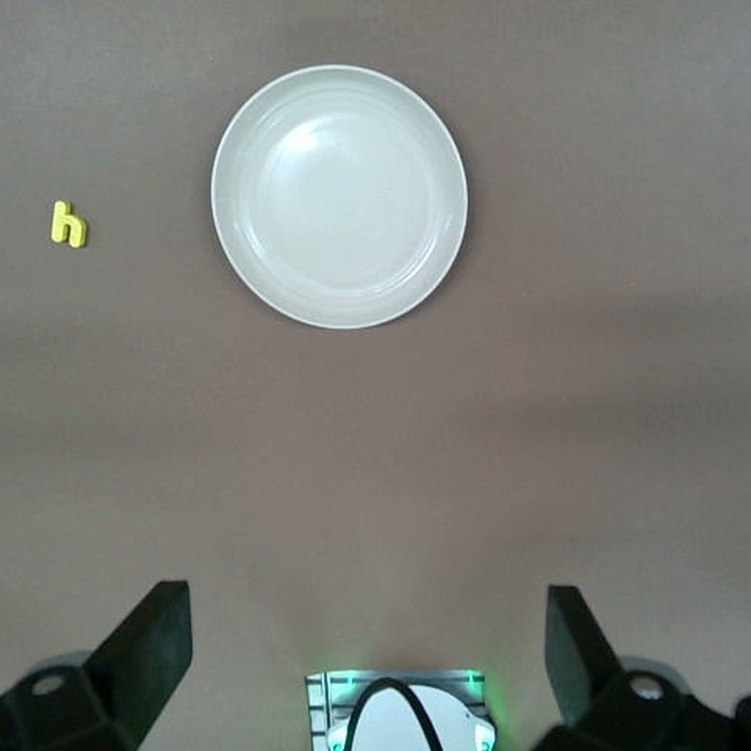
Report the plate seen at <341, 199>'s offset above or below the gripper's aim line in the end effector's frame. Up 16.5 centimetres
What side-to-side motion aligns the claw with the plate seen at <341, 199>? Left 4.4 centimetres
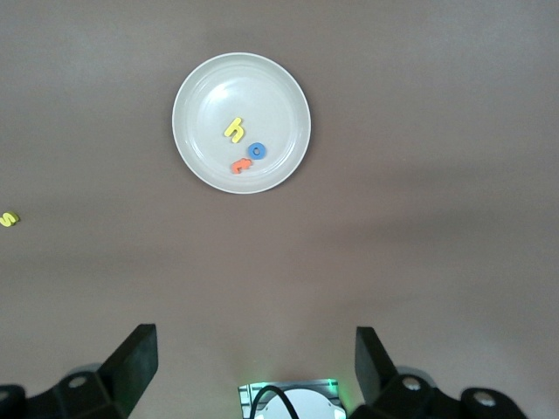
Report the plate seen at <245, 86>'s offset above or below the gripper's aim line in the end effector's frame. Up 20.0 centimetres
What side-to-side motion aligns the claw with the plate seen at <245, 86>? Left 3.7 centimetres
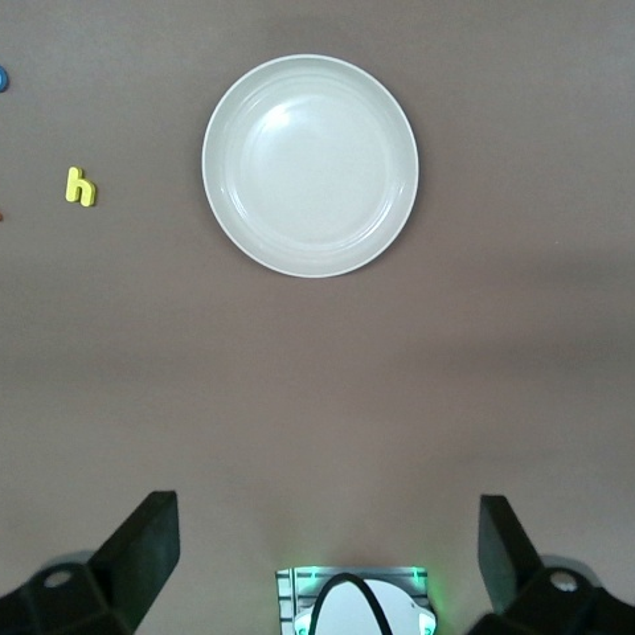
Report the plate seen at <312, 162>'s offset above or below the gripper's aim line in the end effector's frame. Up 17.1 centimetres
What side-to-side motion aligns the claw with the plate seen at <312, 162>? Left 3.7 centimetres
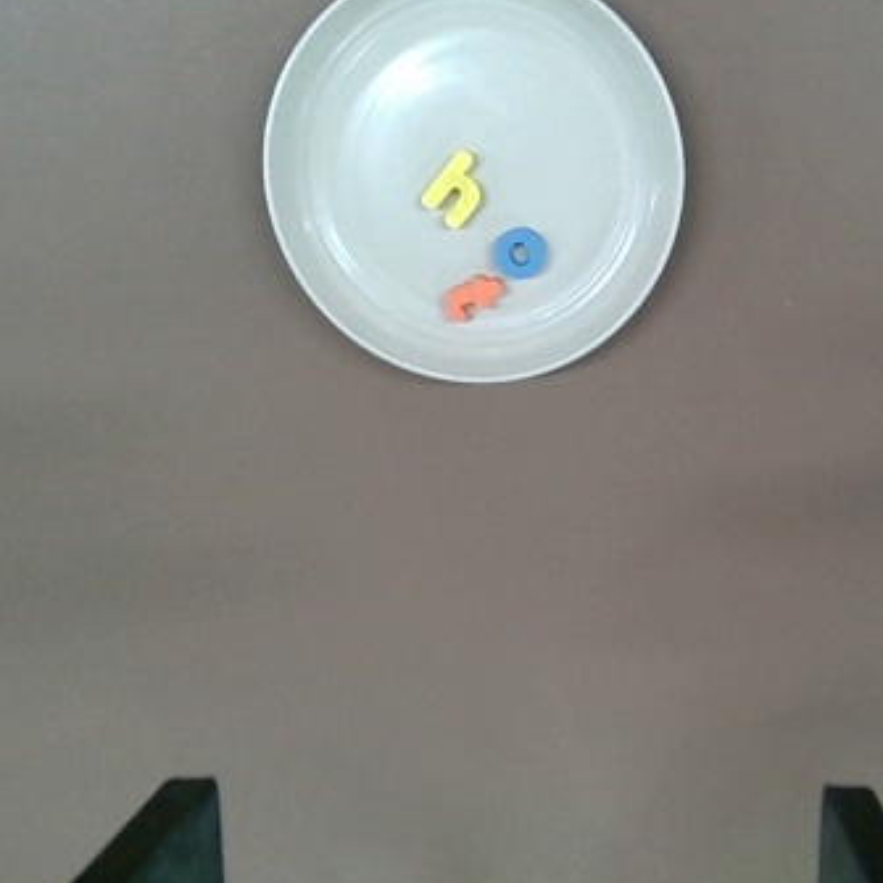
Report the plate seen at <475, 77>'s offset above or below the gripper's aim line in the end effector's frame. Up 19.2 centimetres
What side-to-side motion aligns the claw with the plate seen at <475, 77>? Left 4.4 centimetres
